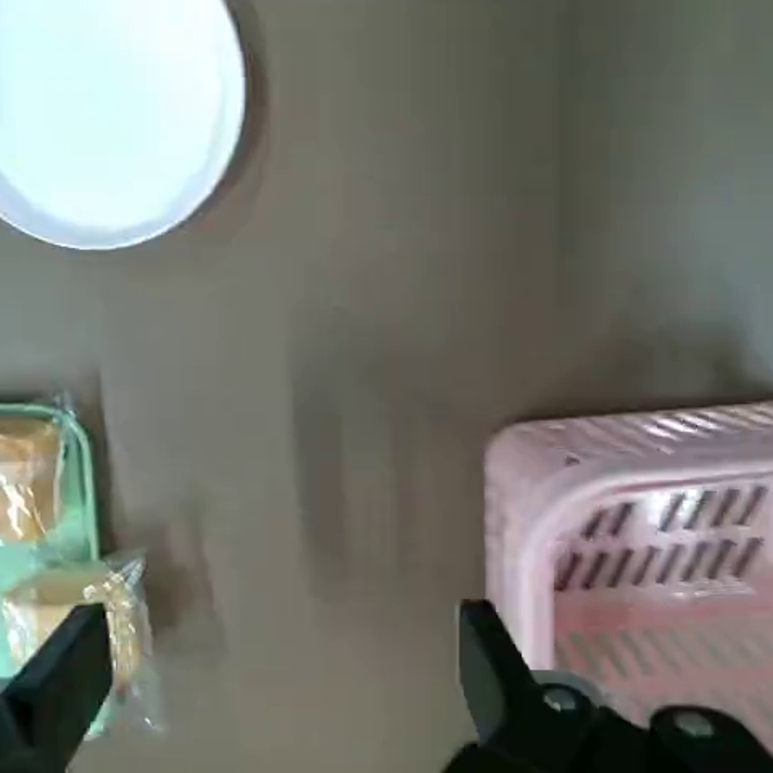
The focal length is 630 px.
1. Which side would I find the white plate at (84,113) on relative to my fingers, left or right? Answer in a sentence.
Aligning the TCP with the white plate requires a shift to the left.
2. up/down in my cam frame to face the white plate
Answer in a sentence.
In the camera picture, the vertical way to aim at the white plate is up.
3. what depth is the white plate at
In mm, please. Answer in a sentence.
The white plate is at a depth of 376 mm.
